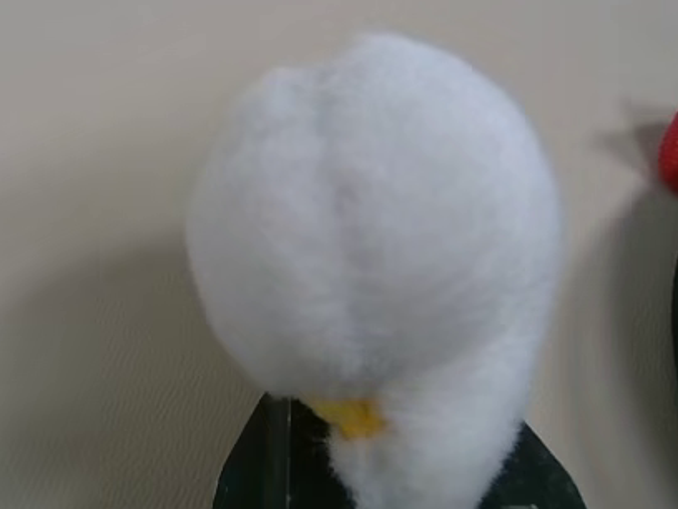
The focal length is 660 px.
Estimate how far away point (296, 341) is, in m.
0.059
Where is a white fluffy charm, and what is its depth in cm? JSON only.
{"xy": [373, 223], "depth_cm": 5.7}
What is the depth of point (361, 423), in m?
0.062
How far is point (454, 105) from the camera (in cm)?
6.2
